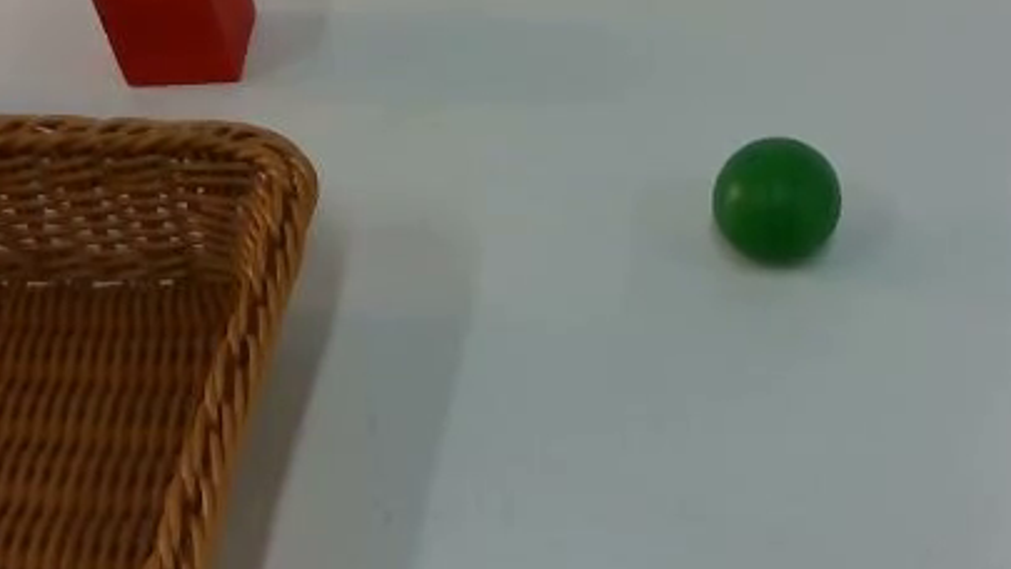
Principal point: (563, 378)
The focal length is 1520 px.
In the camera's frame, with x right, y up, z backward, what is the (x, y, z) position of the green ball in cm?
(7.3, 6.0, -51.5)

